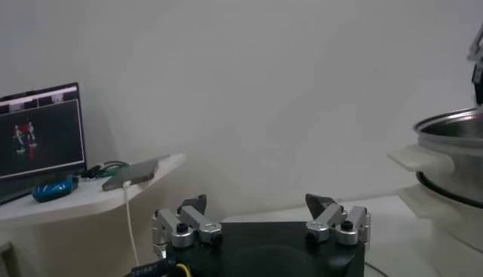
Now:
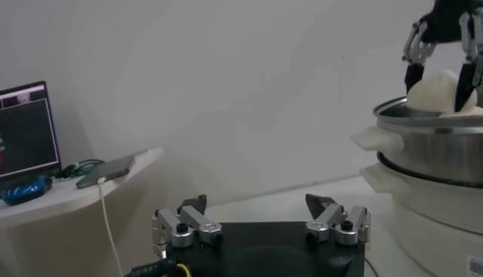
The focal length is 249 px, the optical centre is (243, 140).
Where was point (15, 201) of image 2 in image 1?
[43, 198]
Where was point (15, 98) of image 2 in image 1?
[50, 98]
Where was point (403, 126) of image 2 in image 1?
[452, 147]
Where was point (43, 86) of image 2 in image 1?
[75, 88]
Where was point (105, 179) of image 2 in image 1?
[130, 183]
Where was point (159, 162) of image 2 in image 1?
[180, 168]
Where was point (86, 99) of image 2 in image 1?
[114, 102]
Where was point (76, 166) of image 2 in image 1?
[101, 167]
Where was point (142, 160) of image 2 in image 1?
[165, 165]
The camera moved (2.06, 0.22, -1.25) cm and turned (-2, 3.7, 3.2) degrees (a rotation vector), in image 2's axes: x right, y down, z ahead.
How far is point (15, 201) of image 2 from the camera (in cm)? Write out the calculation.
In image 1: (43, 198)
Lens distortion: small
Without the rotation = (43, 198) rotated by (2, -3.7, -3.2) degrees = (21, 204)
Disparity in x = 21 − 15 = 6 px, too small to triangulate
Depth by eye ≈ 40.2 cm
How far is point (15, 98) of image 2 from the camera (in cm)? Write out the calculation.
In image 1: (50, 98)
Lens distortion: small
Without the rotation = (50, 98) rotated by (2, -3.7, -3.2) degrees = (19, 98)
Disparity in x = 19 − 15 = 4 px, too small to triangulate
Depth by eye ≈ 68.5 cm
